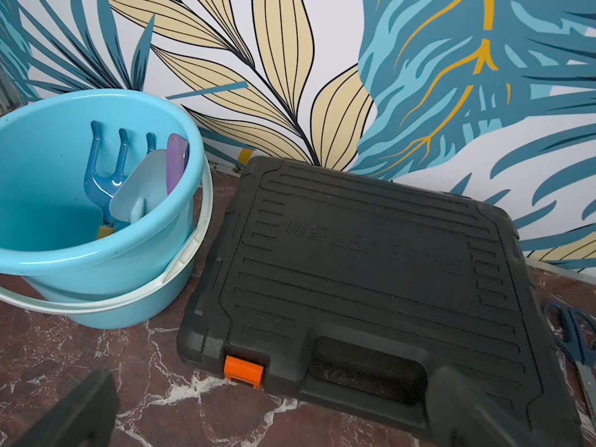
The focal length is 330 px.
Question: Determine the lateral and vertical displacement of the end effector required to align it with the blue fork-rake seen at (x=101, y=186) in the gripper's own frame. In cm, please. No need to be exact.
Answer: left by 20 cm and down by 7 cm

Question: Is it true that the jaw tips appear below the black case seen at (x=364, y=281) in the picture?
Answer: yes

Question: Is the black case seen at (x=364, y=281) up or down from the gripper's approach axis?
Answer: down

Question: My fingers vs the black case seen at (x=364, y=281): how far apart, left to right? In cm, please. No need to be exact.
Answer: right by 10 cm

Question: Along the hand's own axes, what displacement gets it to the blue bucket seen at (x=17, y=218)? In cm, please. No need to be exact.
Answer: left by 27 cm, down by 8 cm and forward by 23 cm

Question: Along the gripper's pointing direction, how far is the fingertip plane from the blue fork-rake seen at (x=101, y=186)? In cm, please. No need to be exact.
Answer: 28 cm

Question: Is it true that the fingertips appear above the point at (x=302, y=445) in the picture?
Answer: yes

